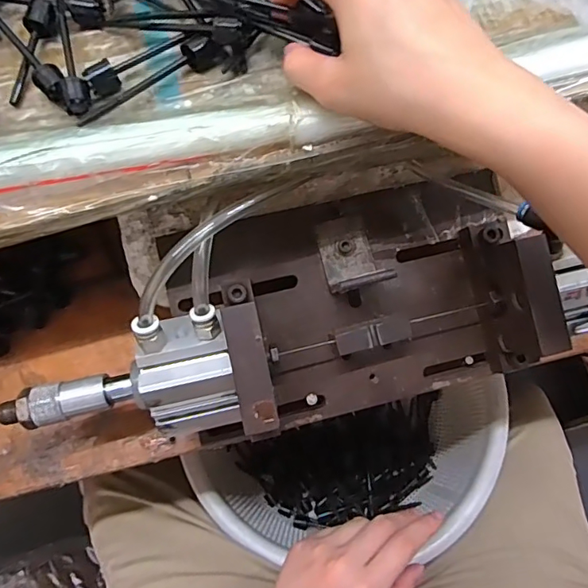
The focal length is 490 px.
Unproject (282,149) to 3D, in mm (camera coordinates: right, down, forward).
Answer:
(-6, -76, 257)

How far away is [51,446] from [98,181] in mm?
204

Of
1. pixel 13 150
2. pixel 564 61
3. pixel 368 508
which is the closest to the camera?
pixel 13 150

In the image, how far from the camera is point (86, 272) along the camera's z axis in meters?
0.379

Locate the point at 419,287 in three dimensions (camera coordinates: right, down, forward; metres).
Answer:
(0.089, -0.005, 0.345)

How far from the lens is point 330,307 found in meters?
0.340

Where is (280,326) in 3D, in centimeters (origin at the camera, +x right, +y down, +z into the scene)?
(-0.9, 2.2, 33.4)

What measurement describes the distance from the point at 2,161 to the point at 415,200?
0.826 feet

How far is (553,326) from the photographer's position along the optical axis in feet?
0.919

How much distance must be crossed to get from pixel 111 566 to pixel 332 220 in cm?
39.4

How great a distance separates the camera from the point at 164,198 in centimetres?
25.3

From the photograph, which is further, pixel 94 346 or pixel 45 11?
pixel 94 346

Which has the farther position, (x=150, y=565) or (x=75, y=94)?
(x=150, y=565)

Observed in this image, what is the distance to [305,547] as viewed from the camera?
0.339m

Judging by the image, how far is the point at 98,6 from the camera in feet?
0.918

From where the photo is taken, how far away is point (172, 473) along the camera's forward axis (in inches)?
19.93

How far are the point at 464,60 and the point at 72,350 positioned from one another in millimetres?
322

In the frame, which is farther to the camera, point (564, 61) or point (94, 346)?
point (94, 346)

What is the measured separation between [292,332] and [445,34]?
0.660 feet

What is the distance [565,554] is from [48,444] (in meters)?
0.467

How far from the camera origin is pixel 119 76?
272 millimetres

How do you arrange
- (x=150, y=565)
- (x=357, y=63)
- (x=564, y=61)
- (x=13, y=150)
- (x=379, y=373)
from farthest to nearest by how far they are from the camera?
(x=150, y=565) → (x=379, y=373) → (x=564, y=61) → (x=13, y=150) → (x=357, y=63)

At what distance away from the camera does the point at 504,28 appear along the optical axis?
293 mm
